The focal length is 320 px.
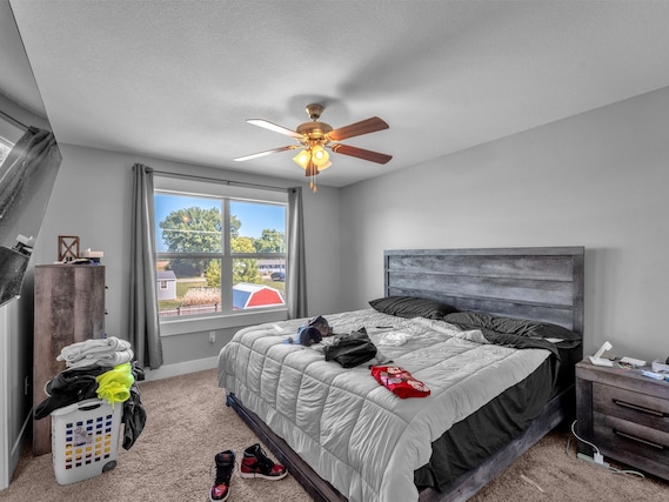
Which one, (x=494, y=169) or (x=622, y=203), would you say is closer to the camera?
(x=622, y=203)

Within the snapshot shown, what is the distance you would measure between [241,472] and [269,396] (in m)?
0.44

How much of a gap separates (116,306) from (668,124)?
4.90 meters

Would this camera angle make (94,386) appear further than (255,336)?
No

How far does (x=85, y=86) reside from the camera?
6.93ft

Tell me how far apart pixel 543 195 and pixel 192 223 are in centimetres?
375

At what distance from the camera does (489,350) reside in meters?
2.30

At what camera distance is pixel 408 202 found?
411 cm

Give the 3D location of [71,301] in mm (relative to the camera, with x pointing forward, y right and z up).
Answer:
(2309, -1883, -362)

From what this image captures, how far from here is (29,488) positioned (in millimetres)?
1878

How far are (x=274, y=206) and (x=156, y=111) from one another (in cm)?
226

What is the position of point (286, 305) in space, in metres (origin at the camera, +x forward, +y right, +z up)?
(4.57, -0.68, -0.76)

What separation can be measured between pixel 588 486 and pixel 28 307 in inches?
162

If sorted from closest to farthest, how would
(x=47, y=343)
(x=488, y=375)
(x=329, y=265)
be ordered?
(x=488, y=375) < (x=47, y=343) < (x=329, y=265)

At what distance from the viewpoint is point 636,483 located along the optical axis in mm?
1910

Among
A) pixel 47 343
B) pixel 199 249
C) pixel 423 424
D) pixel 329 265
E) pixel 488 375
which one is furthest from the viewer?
pixel 329 265

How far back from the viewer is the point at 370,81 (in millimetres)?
2094

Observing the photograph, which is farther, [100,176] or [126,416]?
[100,176]

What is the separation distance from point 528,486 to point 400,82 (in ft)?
8.37

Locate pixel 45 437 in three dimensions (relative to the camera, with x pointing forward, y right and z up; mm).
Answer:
(2224, -1992, -1287)

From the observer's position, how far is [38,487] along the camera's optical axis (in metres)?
1.89

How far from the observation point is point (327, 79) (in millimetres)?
2057

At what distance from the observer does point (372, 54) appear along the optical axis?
1817 mm
